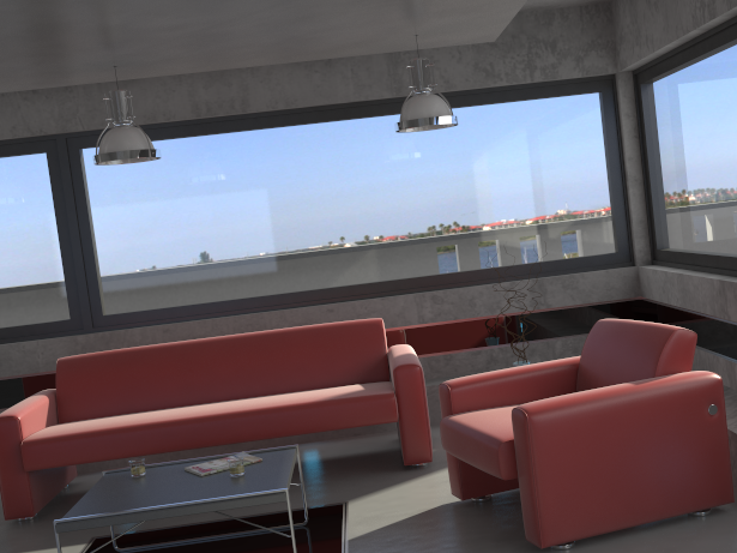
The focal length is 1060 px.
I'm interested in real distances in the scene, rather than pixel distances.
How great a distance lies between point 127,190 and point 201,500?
13.1 ft

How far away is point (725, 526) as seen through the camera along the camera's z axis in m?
4.72

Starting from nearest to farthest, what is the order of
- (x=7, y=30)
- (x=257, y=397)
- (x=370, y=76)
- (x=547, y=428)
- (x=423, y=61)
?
(x=547, y=428) < (x=7, y=30) < (x=423, y=61) < (x=257, y=397) < (x=370, y=76)

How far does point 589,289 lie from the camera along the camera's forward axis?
8.13 meters

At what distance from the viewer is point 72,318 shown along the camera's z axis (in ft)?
26.8

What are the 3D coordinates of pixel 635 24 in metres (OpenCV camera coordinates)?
(1.89, -1.78, 7.42)

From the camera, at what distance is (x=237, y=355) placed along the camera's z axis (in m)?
7.29

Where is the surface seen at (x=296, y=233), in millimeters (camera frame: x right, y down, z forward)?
(-547, -330, 8225)

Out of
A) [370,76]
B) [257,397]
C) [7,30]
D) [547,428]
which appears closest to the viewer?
[547,428]

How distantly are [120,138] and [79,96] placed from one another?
1.87 m

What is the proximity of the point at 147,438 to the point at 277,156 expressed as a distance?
2648 millimetres

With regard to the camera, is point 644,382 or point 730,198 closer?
point 644,382

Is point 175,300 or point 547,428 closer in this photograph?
point 547,428

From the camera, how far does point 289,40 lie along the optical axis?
6173 mm

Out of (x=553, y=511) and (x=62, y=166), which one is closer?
(x=553, y=511)

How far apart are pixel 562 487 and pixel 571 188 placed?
13.2 ft

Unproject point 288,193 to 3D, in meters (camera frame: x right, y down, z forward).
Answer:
(-0.61, -0.63, 8.21)

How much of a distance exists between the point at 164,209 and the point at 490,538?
4.20 m

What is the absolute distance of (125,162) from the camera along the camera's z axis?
6.64 meters

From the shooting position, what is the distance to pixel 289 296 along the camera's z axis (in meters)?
8.20

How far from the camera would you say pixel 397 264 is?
825 cm

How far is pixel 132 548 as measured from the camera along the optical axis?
566 centimetres

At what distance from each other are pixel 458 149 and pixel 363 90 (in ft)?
2.81
